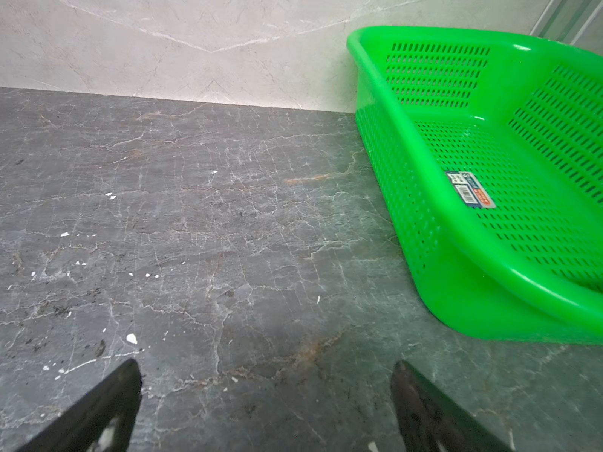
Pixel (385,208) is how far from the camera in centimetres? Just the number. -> 27.3
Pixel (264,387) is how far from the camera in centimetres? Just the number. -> 15.5
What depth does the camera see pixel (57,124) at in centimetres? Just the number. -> 30.0
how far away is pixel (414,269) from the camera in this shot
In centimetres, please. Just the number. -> 20.6
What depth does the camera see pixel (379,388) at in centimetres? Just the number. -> 16.5
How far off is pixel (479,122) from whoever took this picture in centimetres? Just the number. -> 39.7
